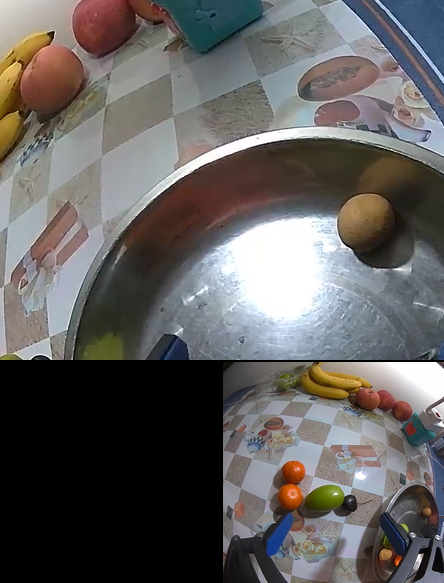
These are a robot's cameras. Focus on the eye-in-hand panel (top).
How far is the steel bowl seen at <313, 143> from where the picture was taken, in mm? 165 millimetres
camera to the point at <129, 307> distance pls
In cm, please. 18.7 centimetres
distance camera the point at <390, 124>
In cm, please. 18.7 centimetres
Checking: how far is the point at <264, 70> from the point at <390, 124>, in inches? 4.1 inches
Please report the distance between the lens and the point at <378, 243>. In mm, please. 148 millimetres
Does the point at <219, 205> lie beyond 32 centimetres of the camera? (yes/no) No
